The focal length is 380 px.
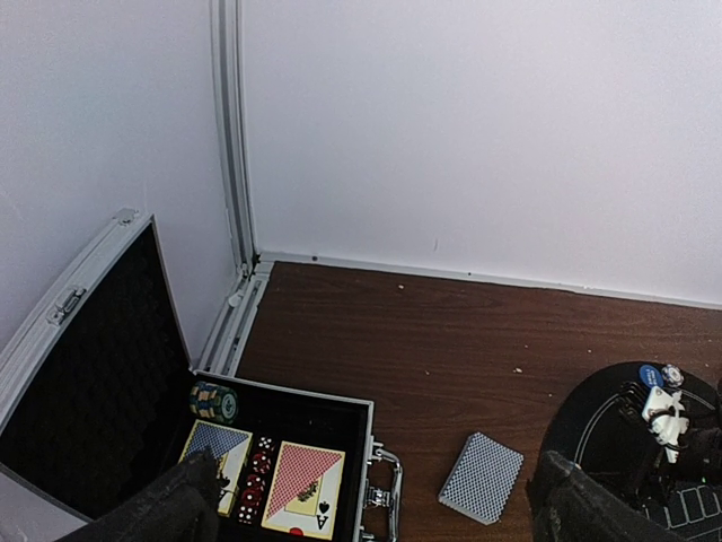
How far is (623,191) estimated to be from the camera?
19.69 inches

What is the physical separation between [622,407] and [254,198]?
55.9cm

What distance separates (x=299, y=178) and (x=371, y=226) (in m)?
0.133

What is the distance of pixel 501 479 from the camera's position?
1.119 ft

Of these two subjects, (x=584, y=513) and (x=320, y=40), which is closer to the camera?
(x=584, y=513)

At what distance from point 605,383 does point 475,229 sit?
0.305 m

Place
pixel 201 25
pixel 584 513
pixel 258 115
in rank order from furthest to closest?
pixel 258 115 → pixel 201 25 → pixel 584 513

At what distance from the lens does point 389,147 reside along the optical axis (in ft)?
1.646

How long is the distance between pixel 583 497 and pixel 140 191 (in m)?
0.387

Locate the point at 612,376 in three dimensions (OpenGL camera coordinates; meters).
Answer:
(0.352, -0.138, -0.465)

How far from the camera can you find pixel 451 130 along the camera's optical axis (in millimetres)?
478

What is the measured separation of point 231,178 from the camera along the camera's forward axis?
516 mm

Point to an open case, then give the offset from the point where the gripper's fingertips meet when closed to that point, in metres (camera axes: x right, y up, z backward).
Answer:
(337, 424), offset (-0.035, -0.094, -0.281)

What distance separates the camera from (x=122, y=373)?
0.853 feet

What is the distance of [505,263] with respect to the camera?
60.8cm

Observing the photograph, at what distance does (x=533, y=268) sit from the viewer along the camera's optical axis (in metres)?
0.607

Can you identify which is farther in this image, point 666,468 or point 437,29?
point 437,29

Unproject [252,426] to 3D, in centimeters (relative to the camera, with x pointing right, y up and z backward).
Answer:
(-12.4, -15.1, -36.6)
